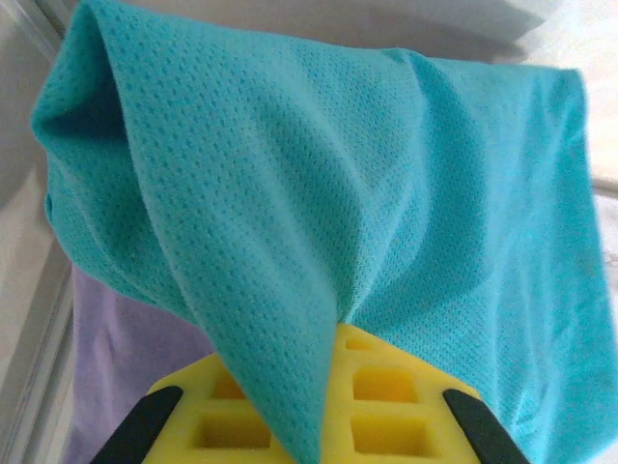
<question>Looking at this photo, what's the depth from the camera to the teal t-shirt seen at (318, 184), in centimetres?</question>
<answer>7.6</answer>
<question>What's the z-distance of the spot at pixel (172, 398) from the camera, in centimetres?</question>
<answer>6.2</answer>
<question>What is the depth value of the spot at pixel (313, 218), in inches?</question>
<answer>3.0</answer>
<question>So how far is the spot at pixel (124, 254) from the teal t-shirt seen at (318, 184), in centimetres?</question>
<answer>3.8</answer>
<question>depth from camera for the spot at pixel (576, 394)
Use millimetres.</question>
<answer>172</answer>
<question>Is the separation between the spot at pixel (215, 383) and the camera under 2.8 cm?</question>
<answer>no</answer>
